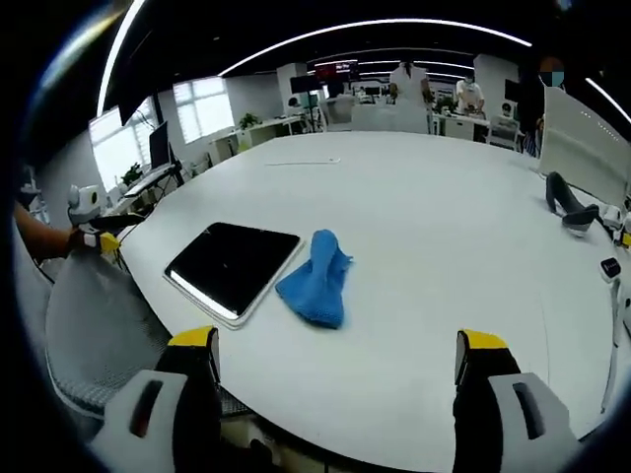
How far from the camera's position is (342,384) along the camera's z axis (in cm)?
14.1

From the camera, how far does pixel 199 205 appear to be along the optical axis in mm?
503

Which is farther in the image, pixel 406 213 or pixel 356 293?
pixel 406 213

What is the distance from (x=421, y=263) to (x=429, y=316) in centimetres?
7.5

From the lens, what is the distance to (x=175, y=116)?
9.664 ft

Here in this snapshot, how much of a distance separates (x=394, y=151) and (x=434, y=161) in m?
0.149

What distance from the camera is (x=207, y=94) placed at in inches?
132.27

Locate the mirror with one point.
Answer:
(235,266)

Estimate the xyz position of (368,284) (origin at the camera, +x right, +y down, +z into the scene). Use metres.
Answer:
(0.046, 0.049, 0.222)

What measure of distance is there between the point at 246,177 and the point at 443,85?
4869mm

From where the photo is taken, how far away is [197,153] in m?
3.696

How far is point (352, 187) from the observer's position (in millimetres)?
423

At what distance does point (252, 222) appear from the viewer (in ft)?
1.205

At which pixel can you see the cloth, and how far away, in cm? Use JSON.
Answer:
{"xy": [315, 279], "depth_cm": 20.9}

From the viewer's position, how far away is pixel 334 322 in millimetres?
181

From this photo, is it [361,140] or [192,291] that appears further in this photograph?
[361,140]

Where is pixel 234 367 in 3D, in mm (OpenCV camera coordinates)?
(-90, 124, 160)

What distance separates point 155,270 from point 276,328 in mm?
300

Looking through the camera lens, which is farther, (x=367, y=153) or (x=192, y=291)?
(x=367, y=153)
